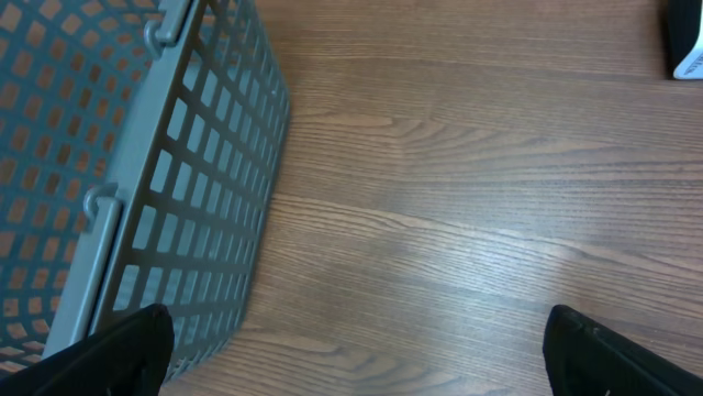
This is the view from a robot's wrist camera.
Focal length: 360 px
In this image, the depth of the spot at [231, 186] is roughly 32.0 cm.
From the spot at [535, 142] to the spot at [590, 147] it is 6.0 cm.
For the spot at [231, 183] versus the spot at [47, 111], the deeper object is the spot at [47, 111].
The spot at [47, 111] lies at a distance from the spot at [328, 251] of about 35.3 cm.
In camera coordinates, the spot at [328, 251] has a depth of 43.3 cm.
